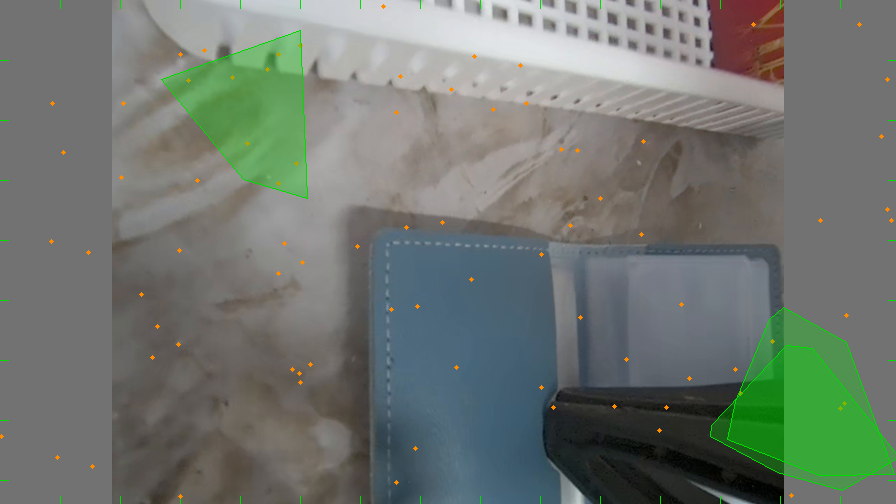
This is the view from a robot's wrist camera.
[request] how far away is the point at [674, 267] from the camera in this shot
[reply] 0.154 m
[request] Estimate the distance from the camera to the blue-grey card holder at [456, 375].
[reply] 0.118 m
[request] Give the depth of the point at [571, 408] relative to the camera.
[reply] 0.126 m
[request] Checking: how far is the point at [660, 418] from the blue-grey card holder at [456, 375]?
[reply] 0.050 m
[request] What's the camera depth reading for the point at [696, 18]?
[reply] 0.200 m
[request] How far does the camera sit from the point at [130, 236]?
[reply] 0.094 m
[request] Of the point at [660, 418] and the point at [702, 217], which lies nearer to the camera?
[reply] The point at [660, 418]
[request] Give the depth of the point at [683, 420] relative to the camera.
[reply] 0.111 m
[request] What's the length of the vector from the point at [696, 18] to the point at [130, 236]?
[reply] 0.209 m
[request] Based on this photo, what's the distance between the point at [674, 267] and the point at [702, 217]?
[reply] 0.054 m
